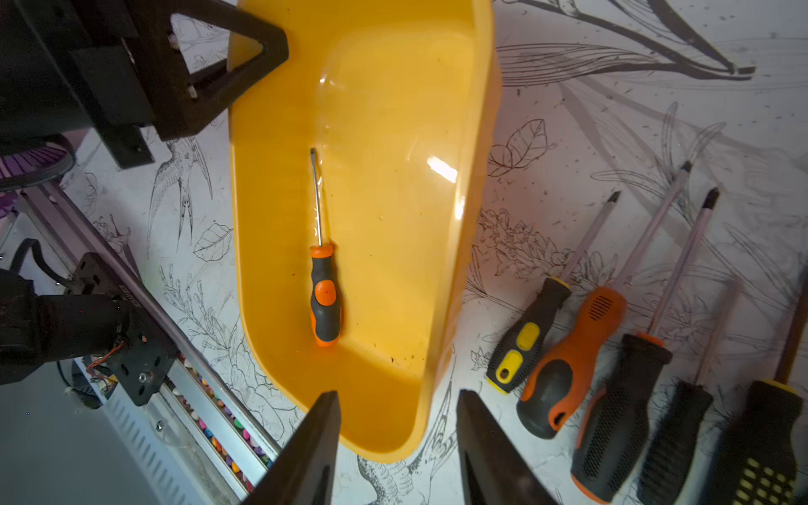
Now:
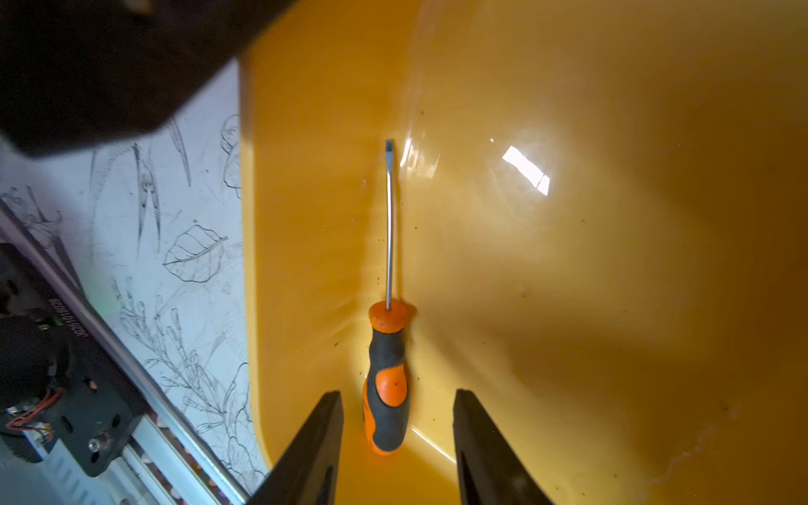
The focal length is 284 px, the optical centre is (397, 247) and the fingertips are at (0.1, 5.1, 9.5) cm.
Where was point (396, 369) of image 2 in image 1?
[327, 282]
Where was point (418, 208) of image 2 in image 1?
[333, 184]
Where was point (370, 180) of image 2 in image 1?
[305, 173]
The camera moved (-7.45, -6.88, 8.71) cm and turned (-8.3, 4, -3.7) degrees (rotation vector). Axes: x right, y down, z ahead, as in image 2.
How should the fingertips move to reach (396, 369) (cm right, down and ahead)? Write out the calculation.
In image 1: (327, 282)
Lens distortion: small
With the camera's turn undone = (327, 282) rotated by (8.3, -4, 3.7) degrees = (305, 236)
Shift in y = 236 − 369 = -133 px
Pixels from centre = 236 − 247 = -11 px
Depth = (focal length × move down − pixels from centre × move ahead) / shift = (284 × (-6.88) − (-11) × 8.71) / (-133) = (-1953.92 − (-95.81)) / (-133) = -1858.11 / (-133) = 14.0 cm
Right of the camera ≈ 0.0 cm
Down from the camera ≈ 5.6 cm
Offset = (right, down, depth) − fingertips = (0.0, 5.6, 14.0) − (0.1, 5.1, 9.5) = (-0.1, 0.5, 4.5) cm
Between the fingers? no
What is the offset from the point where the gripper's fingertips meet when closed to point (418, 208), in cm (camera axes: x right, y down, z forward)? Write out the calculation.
In image 1: (333, 184)
Lens distortion: small
With the camera's turn undone = (333, 184) rotated by (8.3, -4, 3.7) degrees = (314, 132)
Shift in x = 314 − 418 = -104 px
Pixels from centre = 314 − 397 = -83 px
Depth = (focal length × move right − pixels from centre × move ahead) / shift = (284 × (-7.45) − (-83) × 8.71) / (-104) = (-2115.8 − (-722.93)) / (-104) = -1392.87 / (-104) = 13.4 cm
Right of the camera ≈ 1.0 cm
Down from the camera ≈ -1.7 cm
Offset = (right, down, depth) − fingertips = (1.0, -1.7, 13.4) − (0.1, 5.1, 9.5) = (0.9, -6.8, 3.9) cm
Between the fingers? no
